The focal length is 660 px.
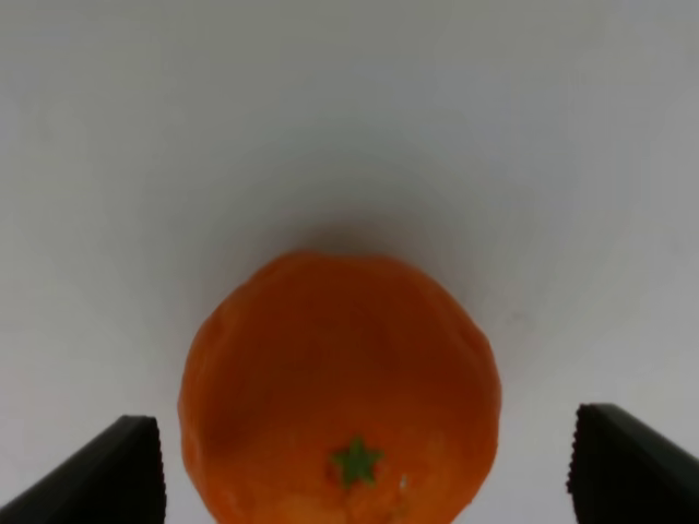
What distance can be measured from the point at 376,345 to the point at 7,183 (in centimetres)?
9.9

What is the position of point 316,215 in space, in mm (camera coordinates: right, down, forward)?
(-10, -12, 162)

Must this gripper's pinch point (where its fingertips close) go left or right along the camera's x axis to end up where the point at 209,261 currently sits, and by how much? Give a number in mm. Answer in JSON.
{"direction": "left", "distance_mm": 39}

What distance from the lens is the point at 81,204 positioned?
0.520 feet

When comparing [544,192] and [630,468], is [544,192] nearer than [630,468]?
No

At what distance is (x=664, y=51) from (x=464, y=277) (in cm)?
7.1

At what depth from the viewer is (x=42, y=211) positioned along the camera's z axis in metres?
0.158

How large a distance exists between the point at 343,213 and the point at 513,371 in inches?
2.41

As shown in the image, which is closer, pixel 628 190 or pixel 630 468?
pixel 630 468

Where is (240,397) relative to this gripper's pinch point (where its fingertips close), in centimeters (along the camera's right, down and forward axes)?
(-2.3, -0.7, -1.1)

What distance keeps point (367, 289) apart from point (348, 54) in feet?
0.202

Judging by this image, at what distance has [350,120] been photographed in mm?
158

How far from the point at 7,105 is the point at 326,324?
9.5cm

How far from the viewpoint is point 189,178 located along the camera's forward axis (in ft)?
0.521

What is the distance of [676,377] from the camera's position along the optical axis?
0.584 feet

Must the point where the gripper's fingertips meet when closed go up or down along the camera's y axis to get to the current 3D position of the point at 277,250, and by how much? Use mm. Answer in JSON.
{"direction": "up", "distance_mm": 34}

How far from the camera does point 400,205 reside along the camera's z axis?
0.535 feet

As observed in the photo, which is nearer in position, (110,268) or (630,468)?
(630,468)

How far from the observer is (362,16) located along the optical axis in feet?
0.501

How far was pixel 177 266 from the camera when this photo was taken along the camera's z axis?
0.535 ft

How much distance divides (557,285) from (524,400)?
32 millimetres

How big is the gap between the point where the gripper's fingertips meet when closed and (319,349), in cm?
2.0

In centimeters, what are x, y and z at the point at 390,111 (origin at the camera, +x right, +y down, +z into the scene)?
(0.8, -3.7, 15.8)

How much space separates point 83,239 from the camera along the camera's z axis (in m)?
0.160

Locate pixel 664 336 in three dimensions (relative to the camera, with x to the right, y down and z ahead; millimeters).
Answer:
(81, 19, 175)
